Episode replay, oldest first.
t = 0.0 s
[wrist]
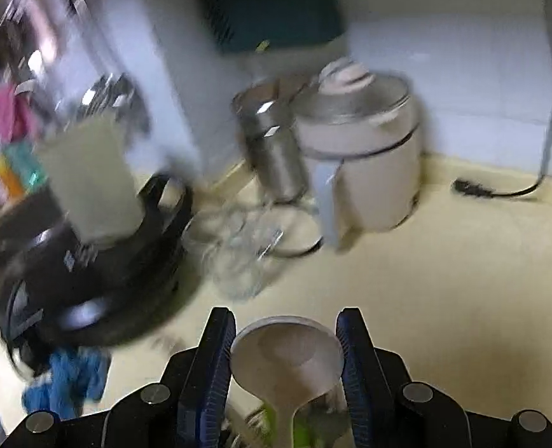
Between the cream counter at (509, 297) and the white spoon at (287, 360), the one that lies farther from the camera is the cream counter.
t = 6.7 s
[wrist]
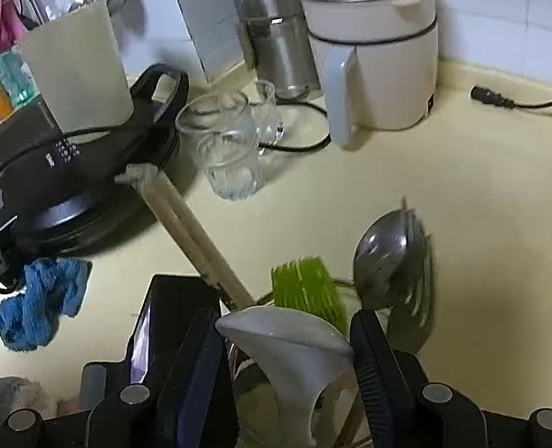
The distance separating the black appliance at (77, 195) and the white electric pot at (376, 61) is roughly 0.363 m.
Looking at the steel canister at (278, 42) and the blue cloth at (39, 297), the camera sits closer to the blue cloth.
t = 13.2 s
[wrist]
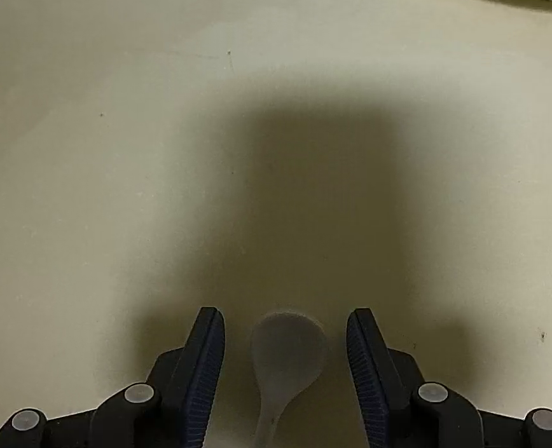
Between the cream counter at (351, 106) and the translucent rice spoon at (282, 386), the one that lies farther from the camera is the cream counter.
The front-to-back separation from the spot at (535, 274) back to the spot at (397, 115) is 0.028 m.
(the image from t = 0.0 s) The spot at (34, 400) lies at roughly 0.406 m from the camera.
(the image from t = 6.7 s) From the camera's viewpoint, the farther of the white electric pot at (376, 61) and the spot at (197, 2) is the spot at (197, 2).
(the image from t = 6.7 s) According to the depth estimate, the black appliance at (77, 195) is 0.393 m from the camera.
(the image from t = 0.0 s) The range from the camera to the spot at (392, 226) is 0.544 m.
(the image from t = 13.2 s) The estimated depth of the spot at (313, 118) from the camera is 0.159 m.
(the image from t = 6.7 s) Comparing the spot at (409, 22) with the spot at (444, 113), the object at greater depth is the spot at (444, 113).
